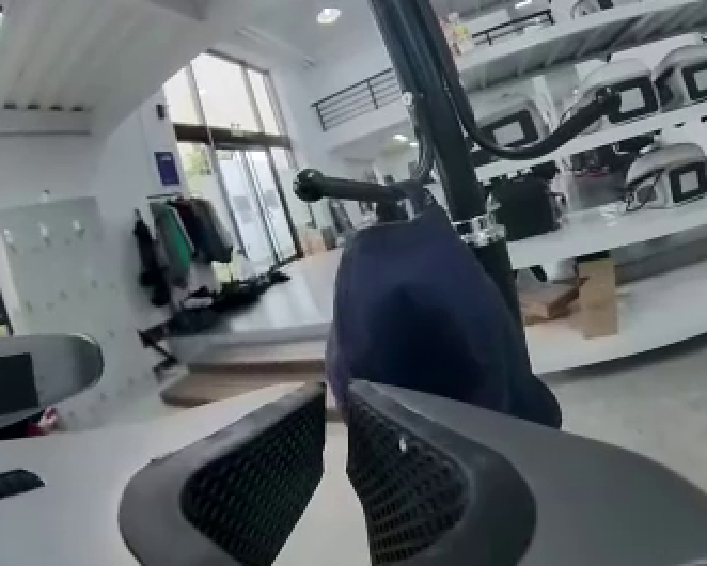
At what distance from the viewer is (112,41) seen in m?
1.616

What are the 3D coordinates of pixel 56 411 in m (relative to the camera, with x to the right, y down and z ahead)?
(-2.220, 1.090, 1.872)

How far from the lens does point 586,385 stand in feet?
4.135

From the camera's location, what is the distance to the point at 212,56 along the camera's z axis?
4.404 metres

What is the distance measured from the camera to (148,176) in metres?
3.107

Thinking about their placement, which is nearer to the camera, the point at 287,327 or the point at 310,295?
the point at 287,327

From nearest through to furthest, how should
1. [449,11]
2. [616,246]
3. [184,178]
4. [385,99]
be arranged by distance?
1. [616,246]
2. [449,11]
3. [184,178]
4. [385,99]

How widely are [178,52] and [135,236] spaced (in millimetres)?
1899

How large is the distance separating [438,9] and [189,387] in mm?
2846

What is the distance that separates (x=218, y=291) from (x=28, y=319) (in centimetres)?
214.0

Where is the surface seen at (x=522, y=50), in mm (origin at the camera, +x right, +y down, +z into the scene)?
(649, -827, 938)

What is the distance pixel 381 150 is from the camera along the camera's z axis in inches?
233.21

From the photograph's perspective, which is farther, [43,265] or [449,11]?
[43,265]

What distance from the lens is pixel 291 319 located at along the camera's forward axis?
2641mm

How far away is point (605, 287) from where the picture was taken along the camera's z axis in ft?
3.757

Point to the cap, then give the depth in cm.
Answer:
(417, 302), 16.3 cm

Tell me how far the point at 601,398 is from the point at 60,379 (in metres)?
1.612

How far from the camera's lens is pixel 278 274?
455.3cm
